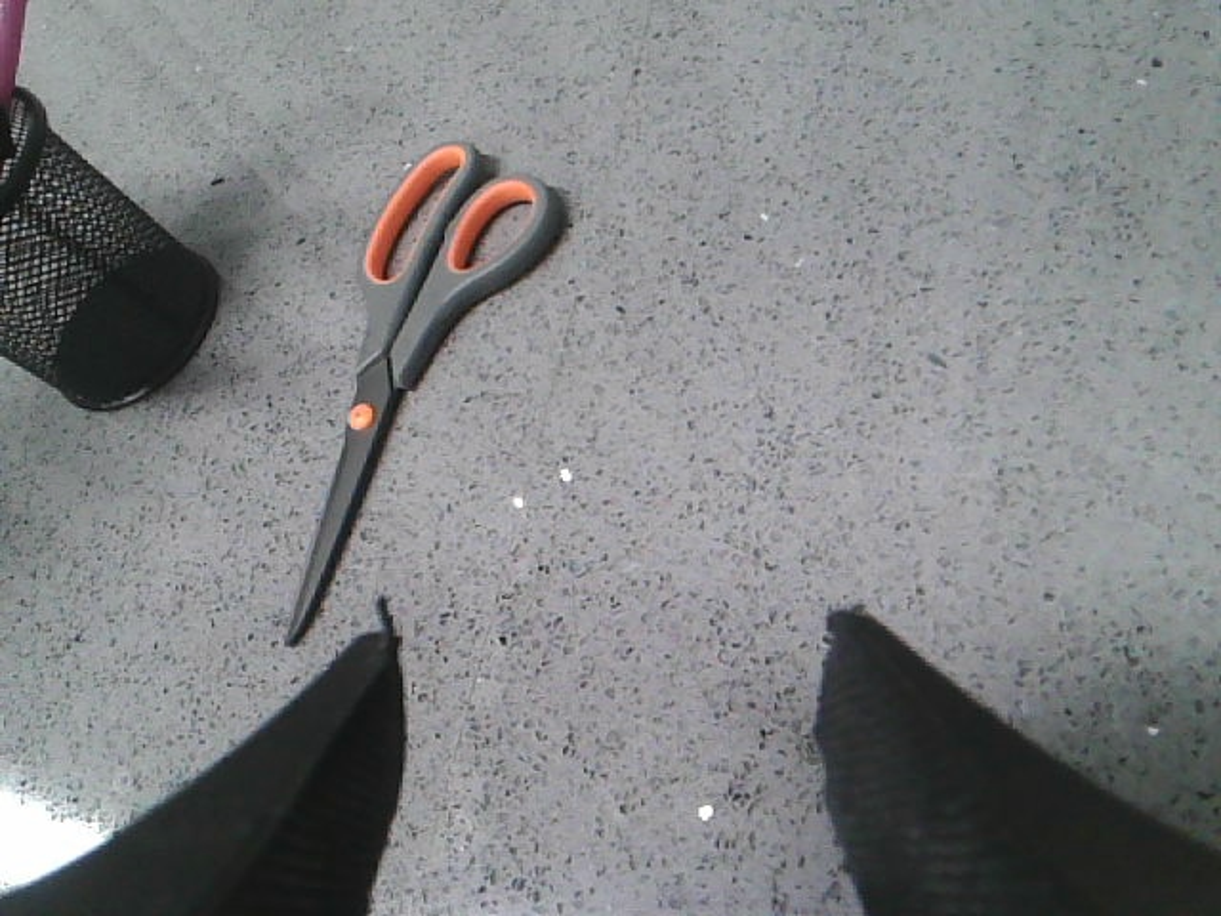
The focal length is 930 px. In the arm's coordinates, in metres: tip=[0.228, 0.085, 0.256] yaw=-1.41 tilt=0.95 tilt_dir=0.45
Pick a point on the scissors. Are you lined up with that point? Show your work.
Scissors: pixel (416, 304)
Where the gripper would land, going straight down: (838, 832)
Error right in the image ≈ -0.121 m
Error up in the image ≈ 0.186 m
Image right, in the arm's axes = (cos(yaw), sin(yaw)) = (cos(-1.41), sin(-1.41)) = (0.160, -0.987)
Image up, in the arm's axes = (-sin(yaw), cos(yaw)) = (0.987, 0.160)
Move = error right × image right + error up × image up = -0.121 × (0.160, -0.987) + 0.186 × (0.987, 0.160) = (0.164, 0.149) m
Target = tip + move = (0.228, 0.085) + (0.164, 0.149) = (0.392, 0.234) m
Distance to move = √(0.164² + 0.149²) = 0.222 m
Lined up (within 0.02 m)? 0.222 ≥ 0.02, so no
